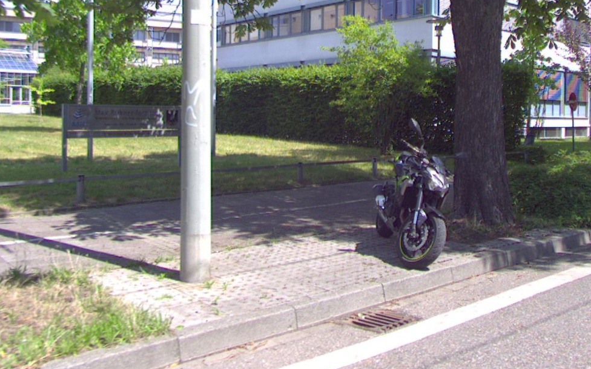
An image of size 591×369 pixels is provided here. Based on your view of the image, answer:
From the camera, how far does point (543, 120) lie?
107 ft

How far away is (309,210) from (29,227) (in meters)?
3.89

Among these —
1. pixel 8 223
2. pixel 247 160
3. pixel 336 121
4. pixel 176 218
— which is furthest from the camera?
pixel 336 121

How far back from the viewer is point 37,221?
8148 mm

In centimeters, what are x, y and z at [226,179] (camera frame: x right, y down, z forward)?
(-130, -9, 1147)

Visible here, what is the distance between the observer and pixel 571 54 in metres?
34.2

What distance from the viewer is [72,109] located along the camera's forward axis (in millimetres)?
12044

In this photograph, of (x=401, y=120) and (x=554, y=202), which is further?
(x=401, y=120)

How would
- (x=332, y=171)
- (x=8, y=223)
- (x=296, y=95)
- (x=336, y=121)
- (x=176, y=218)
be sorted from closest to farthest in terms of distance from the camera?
(x=8, y=223) < (x=176, y=218) < (x=332, y=171) < (x=336, y=121) < (x=296, y=95)

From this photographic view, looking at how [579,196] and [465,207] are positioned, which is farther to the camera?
[579,196]

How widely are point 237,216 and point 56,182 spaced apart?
3.76m

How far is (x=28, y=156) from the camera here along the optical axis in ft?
54.0

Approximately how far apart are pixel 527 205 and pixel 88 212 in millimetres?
6477

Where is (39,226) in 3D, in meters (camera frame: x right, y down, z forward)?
(-3.27, 0.50, 7.81)

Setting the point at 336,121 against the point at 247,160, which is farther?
the point at 336,121

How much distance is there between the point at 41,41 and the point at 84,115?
1373cm

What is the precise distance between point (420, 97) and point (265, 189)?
399 inches

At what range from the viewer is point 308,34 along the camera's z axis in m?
32.5

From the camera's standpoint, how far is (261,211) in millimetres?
9239

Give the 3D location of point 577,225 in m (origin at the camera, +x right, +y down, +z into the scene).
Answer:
(3.87, 0.53, 8.29)

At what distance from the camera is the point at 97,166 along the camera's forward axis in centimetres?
1385

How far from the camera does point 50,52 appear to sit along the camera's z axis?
23.6 meters

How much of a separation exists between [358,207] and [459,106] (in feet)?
8.23
